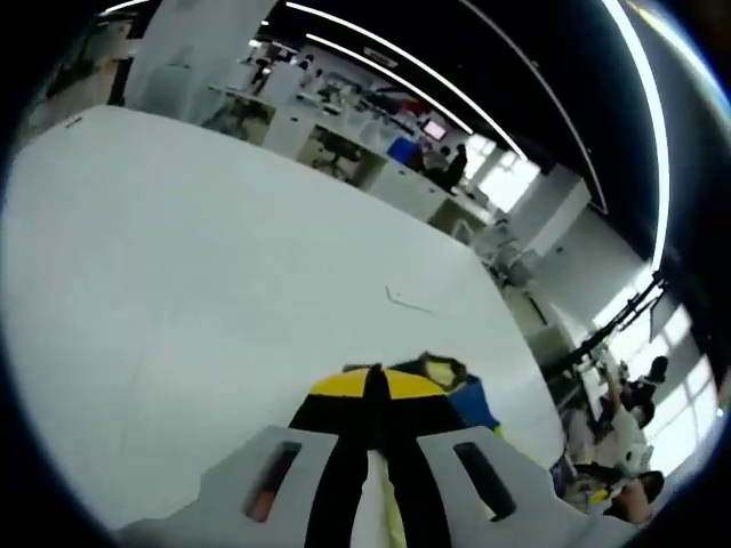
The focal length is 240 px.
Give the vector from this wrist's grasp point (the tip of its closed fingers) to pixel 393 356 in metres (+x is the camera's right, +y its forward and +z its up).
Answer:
(0.039, 0.333, -0.124)

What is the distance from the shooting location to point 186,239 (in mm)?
360

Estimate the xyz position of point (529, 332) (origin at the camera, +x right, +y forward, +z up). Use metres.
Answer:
(2.325, 3.024, -0.969)

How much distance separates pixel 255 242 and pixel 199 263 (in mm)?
140

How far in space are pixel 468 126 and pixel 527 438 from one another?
289.67 inches

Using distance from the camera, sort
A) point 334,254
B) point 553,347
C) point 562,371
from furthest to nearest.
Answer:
point 553,347
point 562,371
point 334,254

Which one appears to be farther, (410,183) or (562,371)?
(410,183)

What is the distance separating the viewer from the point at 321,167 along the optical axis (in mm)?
3073

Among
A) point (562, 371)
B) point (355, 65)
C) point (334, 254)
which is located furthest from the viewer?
point (355, 65)

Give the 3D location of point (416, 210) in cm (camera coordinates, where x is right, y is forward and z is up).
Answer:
(45.7, 260.4, 63.9)

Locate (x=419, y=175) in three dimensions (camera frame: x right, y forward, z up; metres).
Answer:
(0.459, 2.329, 0.955)

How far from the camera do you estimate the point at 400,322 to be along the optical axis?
546 mm

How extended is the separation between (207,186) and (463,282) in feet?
3.07

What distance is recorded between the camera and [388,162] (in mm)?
2201

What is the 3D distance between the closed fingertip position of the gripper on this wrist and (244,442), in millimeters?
242

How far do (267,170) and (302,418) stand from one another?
2.733 ft

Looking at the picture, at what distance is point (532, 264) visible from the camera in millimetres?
3381

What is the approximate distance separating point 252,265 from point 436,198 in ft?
7.92

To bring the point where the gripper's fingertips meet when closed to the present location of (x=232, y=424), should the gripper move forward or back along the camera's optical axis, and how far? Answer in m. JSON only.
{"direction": "forward", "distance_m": 0.092}

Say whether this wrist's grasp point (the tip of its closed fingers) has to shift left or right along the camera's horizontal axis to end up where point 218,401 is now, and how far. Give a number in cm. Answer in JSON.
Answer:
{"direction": "left", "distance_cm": 19.7}

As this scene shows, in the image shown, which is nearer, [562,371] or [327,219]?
[327,219]

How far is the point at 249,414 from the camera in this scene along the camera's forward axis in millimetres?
239

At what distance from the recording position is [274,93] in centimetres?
161.1

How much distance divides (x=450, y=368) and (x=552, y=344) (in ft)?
8.11

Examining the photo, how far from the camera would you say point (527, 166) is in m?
4.69

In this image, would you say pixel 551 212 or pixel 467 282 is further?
pixel 551 212

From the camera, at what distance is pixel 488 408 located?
463 millimetres
